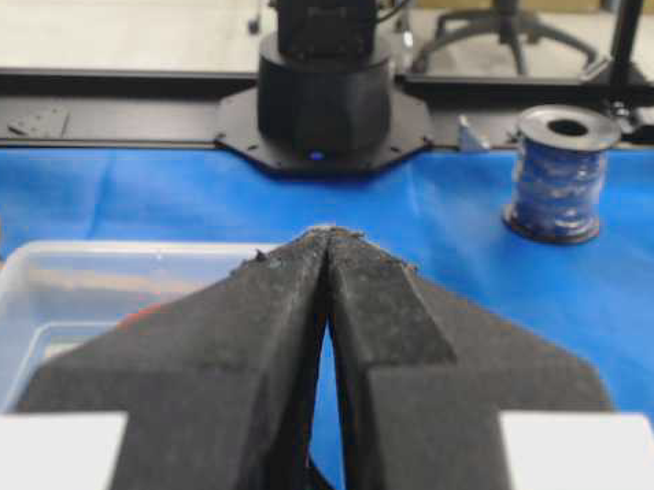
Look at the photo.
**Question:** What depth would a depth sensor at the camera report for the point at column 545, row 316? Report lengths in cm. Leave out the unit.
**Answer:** 13.9

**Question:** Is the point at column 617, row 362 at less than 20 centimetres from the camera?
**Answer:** Yes

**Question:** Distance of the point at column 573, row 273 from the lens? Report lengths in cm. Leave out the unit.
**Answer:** 13.2

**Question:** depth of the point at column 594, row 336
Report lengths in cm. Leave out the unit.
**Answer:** 11.9

